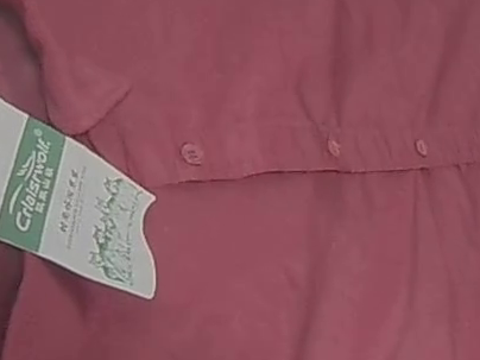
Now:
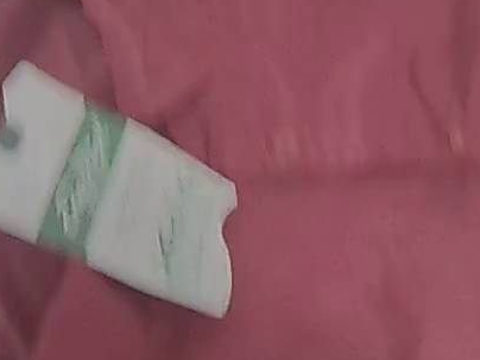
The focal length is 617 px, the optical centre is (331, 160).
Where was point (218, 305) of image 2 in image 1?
[146, 297]
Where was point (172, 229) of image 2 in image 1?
[106, 228]
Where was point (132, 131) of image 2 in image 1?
[67, 137]
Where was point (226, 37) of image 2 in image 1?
[138, 52]
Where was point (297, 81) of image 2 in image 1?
[199, 95]
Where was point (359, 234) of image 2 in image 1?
[255, 232]
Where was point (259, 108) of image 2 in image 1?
[168, 119]
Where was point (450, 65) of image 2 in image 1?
[326, 83]
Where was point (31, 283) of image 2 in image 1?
out of view
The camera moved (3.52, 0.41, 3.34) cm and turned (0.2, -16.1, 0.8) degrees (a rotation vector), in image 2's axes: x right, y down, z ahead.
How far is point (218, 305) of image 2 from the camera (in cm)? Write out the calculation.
In image 1: (146, 297)
Lens distortion: too large to triangulate
Depth by eye ~ 21.1 cm
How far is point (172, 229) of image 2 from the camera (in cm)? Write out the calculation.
In image 1: (106, 228)
Lens distortion: too large to triangulate
Depth by eye ~ 20.9 cm
